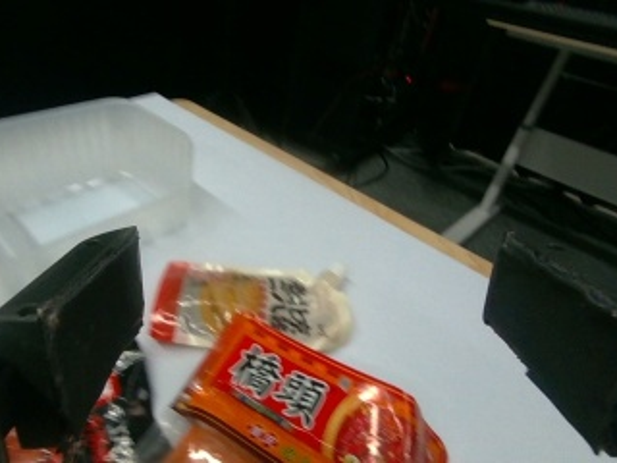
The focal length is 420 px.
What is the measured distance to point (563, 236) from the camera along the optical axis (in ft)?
5.69

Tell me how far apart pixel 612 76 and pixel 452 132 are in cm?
51.5

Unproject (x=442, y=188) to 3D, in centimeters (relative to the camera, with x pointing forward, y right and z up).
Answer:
(190.0, 58.4, 19.1)

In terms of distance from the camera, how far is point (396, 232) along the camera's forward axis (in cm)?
48.5

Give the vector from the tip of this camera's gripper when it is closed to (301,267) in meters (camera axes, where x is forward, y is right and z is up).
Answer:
(0.302, -0.006, -0.029)

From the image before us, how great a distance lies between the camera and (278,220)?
469mm

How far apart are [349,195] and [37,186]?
0.37 metres

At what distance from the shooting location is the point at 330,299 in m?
0.37

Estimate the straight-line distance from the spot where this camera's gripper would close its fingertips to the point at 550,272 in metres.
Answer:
0.06

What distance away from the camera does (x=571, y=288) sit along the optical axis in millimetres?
74

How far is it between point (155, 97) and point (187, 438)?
1.966ft

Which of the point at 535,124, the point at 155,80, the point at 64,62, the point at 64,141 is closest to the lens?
the point at 64,141

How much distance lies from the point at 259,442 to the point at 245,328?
0.271 ft

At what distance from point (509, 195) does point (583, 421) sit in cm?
202.2

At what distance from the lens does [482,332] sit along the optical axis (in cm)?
38.7

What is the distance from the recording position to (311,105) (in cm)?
168.0

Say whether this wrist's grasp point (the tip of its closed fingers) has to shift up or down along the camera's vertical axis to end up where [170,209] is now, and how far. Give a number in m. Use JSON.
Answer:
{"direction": "up", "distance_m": 0.028}

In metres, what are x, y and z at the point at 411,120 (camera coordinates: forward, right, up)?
(2.168, 0.516, 0.560)

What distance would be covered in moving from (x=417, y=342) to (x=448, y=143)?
4.911 feet

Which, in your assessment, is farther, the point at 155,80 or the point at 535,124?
the point at 535,124

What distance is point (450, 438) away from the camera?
301 mm

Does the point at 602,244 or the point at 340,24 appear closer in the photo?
the point at 340,24

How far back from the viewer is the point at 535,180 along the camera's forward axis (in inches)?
78.82

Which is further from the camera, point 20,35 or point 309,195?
point 20,35

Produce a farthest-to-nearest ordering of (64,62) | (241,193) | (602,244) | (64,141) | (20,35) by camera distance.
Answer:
(602,244) > (64,62) > (20,35) > (241,193) > (64,141)

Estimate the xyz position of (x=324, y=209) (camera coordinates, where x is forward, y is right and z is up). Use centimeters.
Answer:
(50.1, 1.8, 2.6)

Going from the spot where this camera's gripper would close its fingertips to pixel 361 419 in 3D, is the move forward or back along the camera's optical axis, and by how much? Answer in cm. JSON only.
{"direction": "forward", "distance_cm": 16.4}
